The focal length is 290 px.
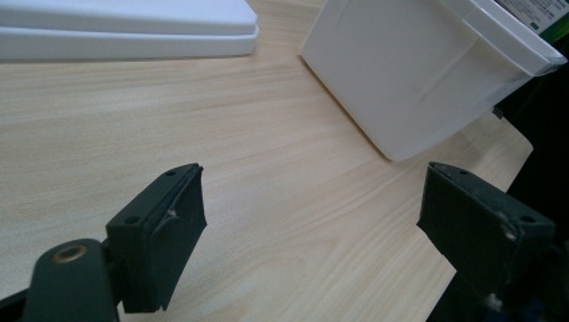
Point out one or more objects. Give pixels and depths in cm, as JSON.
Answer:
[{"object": "bin", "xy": [408, 74], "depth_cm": 26.7}]

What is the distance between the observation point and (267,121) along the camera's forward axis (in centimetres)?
27.0

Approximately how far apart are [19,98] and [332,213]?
0.227 metres

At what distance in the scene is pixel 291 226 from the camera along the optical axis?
216 millimetres

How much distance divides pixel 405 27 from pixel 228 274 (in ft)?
0.810

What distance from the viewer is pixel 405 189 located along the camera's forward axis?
0.998 ft

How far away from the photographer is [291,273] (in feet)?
0.638

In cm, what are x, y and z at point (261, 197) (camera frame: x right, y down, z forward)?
(-1.8, 2.7, 21.8)

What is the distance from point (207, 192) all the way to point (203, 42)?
5.84 inches

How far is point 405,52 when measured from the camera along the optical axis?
26.2 cm

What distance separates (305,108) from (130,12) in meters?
0.174

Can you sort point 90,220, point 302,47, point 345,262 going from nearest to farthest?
point 90,220 < point 345,262 < point 302,47

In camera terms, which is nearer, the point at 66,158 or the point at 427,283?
the point at 66,158

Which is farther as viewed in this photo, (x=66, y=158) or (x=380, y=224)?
(x=380, y=224)

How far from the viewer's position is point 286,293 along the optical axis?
0.185 meters

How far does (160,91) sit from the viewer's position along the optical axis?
23.3cm

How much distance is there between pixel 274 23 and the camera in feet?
1.280

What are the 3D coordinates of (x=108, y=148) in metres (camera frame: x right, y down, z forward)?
(-0.113, -0.008, 0.186)
